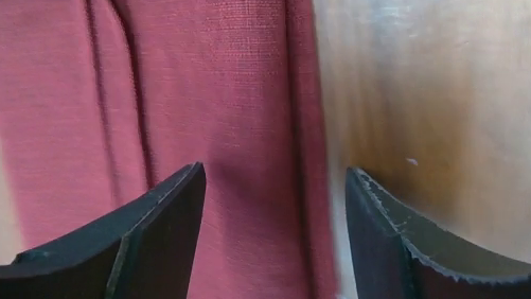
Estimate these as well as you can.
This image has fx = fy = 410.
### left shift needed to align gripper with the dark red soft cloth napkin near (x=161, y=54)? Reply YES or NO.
YES

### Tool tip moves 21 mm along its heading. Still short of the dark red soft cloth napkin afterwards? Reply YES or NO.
YES

